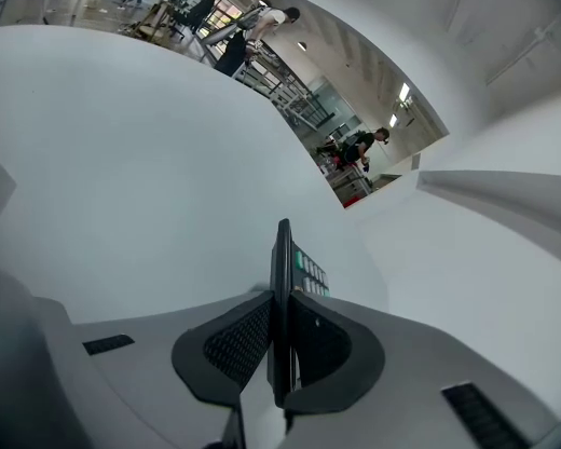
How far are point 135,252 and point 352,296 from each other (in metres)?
0.33

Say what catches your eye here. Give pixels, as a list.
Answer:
- calculator (282, 261)

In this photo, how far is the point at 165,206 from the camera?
0.12 m

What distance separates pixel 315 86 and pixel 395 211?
4.21 meters

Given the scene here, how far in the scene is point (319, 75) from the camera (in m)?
3.33

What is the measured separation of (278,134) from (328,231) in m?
0.31

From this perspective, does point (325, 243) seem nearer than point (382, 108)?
Yes

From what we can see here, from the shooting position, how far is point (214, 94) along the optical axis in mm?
268

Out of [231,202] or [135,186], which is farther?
[231,202]

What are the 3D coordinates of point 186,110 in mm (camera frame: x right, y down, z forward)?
(-138, -165, 186)

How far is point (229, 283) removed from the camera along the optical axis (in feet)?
0.43

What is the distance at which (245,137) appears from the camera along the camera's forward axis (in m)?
0.28

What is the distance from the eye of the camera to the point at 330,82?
10.961ft

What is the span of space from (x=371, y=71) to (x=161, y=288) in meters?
5.19

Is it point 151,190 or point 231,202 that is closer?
point 151,190

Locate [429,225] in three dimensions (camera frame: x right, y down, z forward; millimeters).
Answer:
(843, 17, 737)

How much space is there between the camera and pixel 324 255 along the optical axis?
0.28 metres

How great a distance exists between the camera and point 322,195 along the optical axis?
1.456ft
